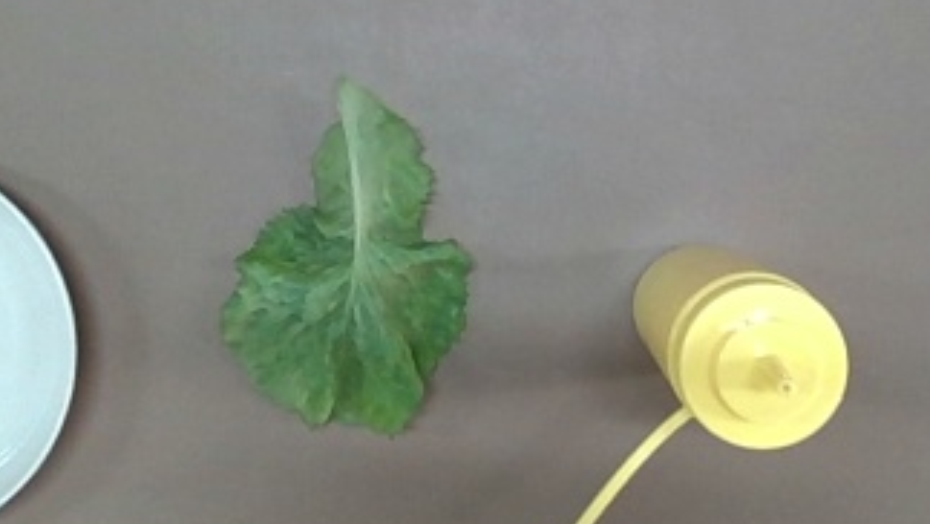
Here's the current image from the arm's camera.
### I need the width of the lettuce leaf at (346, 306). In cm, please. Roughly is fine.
11 centimetres.

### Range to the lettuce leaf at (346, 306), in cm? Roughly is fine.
55 centimetres.

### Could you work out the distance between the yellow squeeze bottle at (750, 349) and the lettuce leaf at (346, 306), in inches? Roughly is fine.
9 inches.

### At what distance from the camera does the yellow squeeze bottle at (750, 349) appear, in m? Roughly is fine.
0.39 metres.

